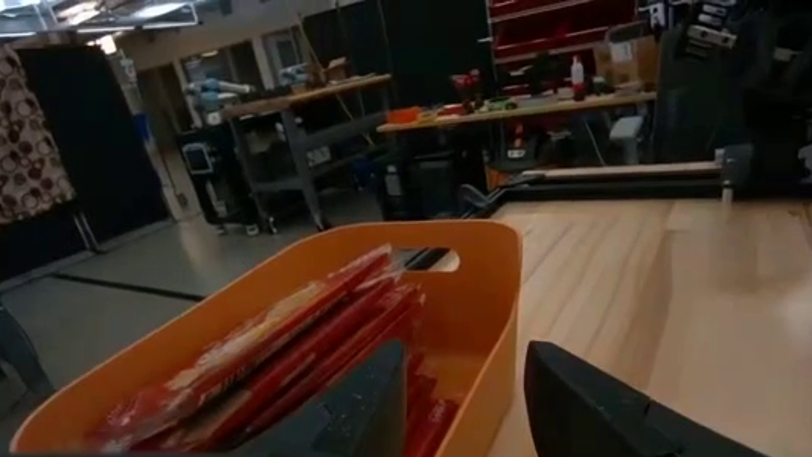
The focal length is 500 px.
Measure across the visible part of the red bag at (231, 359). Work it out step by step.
True span ≈ 18.5 cm
Edge pixels: (97, 447), (388, 258)
Span in pixels = √((388 − 97)² + (447 − 258)²) = 347 px
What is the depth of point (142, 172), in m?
3.857
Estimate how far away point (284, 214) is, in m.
3.436
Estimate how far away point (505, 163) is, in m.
2.451
